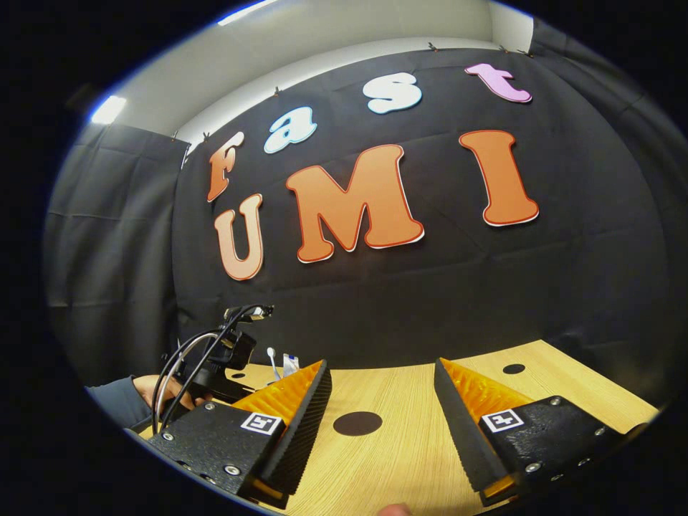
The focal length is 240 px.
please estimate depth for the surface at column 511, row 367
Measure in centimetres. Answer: 34 centimetres.
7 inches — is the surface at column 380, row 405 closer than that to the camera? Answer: No.
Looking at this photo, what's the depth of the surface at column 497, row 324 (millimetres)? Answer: 436 millimetres.
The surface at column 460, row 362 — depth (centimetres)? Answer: 46 centimetres.
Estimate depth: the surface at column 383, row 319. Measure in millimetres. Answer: 559 millimetres.
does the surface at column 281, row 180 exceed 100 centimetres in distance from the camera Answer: No.
